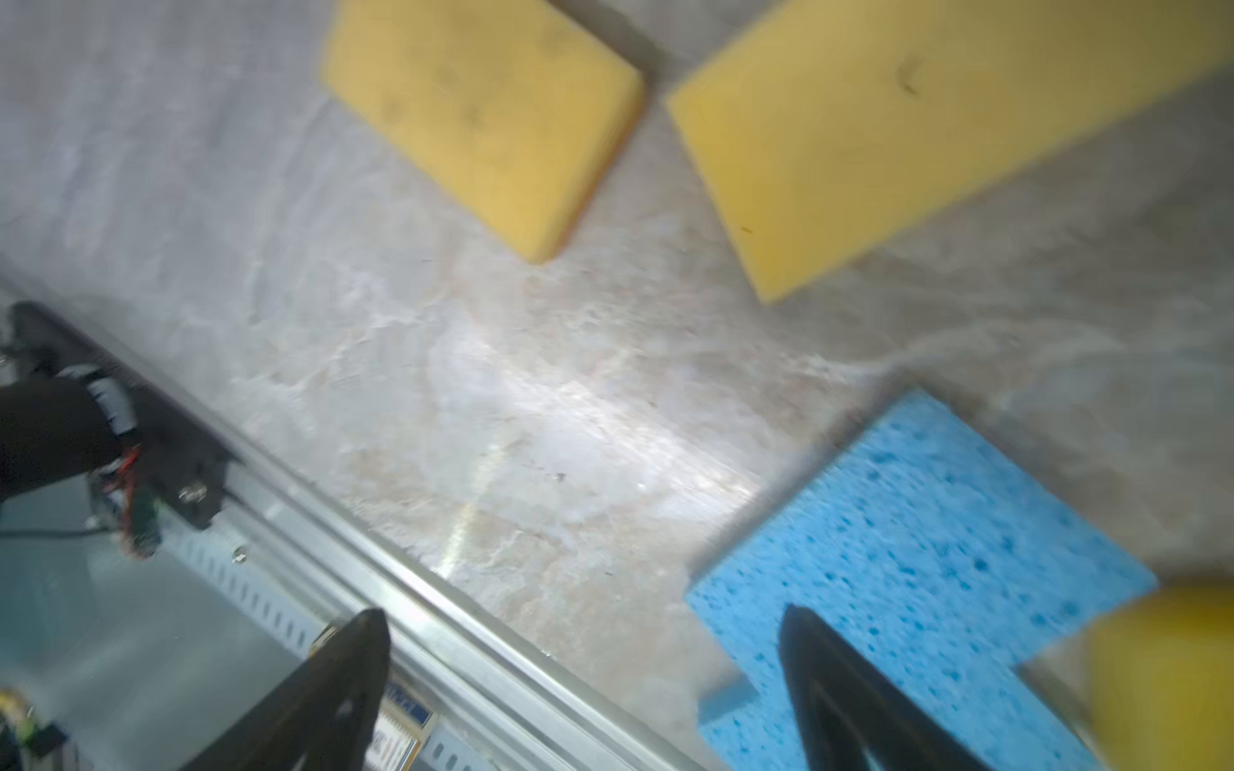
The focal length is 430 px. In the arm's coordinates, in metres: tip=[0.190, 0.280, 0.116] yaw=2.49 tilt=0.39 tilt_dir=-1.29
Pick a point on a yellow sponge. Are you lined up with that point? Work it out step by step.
Yellow sponge: at (867, 108)
Going straight down, the gripper lands at: (653, 450)
Error right in the picture ≈ 0.059 m
Error up in the picture ≈ 0.112 m
Picture right, in the arm's axes = (cos(yaw), sin(yaw)) = (cos(2.49), sin(2.49)) = (-0.795, 0.606)
Picture up, in the arm's axes = (-sin(yaw), cos(yaw)) = (-0.606, -0.795)
Move = error right · picture right + error up · picture up = 0.059 · (-0.795, 0.606) + 0.112 · (-0.606, -0.795) = (-0.115, -0.053) m
Goal = tip + move = (0.190, 0.280) + (-0.115, -0.053) = (0.075, 0.227) m
Distance to move = √((-0.115)² + (-0.053)²) = 0.127 m
Lined up (within 0.02 m)? 0.127 ≥ 0.02, so no
